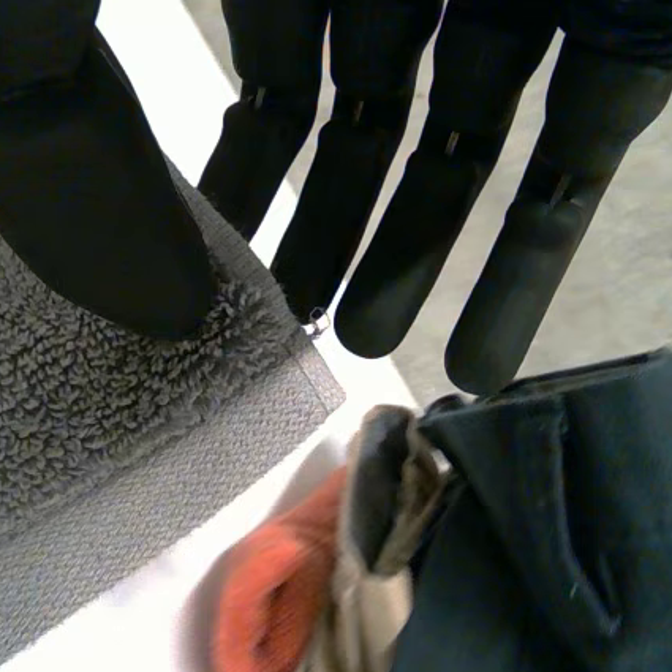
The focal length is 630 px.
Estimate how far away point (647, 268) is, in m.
0.50
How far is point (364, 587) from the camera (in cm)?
17.4
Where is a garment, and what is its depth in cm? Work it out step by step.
Pixel: (280, 568)
Opposite edges: (221, 591), (315, 619)
Size in pixels = sqrt((315 - 221)^2 + (619 - 591)^2) = 98 px
True size: about 3.4 cm
Depth = focal length * true size / size in pixels = 630 * 3.4 / 98 = 21.9 cm
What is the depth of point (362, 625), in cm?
17.5
